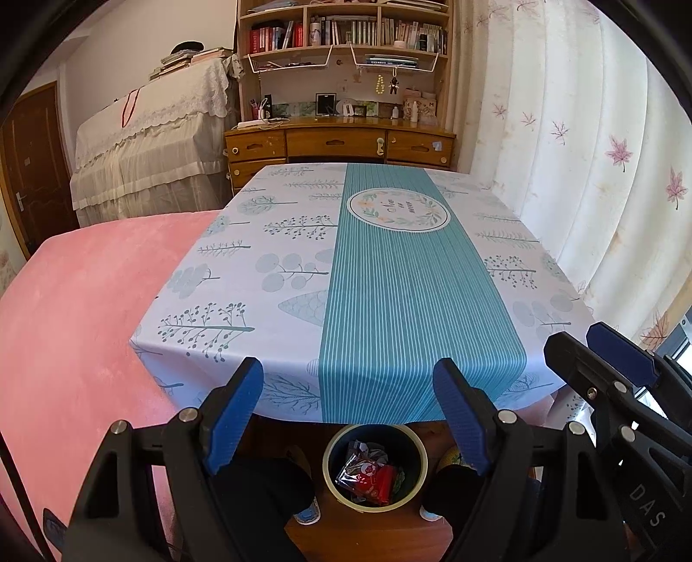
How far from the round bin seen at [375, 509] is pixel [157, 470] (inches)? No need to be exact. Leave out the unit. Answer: 17
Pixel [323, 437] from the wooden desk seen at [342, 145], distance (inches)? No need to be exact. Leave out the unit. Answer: 49
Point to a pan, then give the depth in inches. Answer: Not in this picture.
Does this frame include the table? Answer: Yes.
